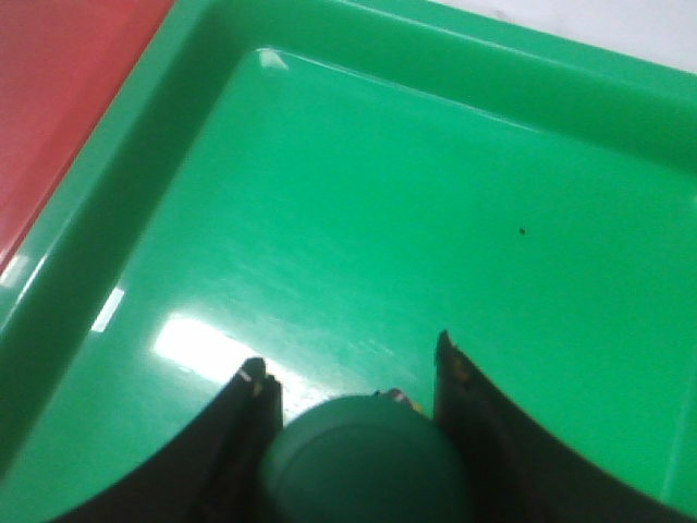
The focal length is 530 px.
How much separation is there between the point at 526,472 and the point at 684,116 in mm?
183

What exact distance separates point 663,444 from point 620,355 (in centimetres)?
3.2

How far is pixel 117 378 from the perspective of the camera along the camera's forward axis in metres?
0.203

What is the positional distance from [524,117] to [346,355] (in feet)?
0.407

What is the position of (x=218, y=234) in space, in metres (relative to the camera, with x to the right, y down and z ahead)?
(-0.052, -0.006, 0.221)

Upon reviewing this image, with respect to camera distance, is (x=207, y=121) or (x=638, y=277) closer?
(x=638, y=277)

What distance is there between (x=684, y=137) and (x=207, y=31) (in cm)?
19.6

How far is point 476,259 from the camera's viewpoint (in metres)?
0.212

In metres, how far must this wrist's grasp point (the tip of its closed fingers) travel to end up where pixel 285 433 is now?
0.027

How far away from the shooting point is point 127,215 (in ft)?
0.710

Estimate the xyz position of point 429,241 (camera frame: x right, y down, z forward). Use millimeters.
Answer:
(34, -3, 215)

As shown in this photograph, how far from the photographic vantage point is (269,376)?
10.8 centimetres

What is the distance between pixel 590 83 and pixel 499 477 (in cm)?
17.6

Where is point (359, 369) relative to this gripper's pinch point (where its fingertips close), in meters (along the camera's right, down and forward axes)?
(0.002, 0.013, 0.084)

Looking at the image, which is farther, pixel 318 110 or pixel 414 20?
pixel 318 110

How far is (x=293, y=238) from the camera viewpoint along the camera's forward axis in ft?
0.720

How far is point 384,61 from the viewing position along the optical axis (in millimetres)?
234

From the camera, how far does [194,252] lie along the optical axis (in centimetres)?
21.9

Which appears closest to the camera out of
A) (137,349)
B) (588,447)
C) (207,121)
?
(588,447)

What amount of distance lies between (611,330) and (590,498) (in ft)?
0.496

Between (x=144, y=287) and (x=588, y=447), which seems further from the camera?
(x=144, y=287)

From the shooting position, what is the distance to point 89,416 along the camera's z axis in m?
0.199

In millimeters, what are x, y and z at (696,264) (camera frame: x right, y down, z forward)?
(133, 6, 206)

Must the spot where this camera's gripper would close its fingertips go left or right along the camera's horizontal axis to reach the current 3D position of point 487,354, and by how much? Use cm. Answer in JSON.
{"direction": "right", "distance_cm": 4.9}

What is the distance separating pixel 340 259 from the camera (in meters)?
0.215

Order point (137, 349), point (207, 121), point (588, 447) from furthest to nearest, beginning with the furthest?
1. point (207, 121)
2. point (137, 349)
3. point (588, 447)

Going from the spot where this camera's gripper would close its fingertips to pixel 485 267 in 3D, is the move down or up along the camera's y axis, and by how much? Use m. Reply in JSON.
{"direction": "up", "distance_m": 0.025}
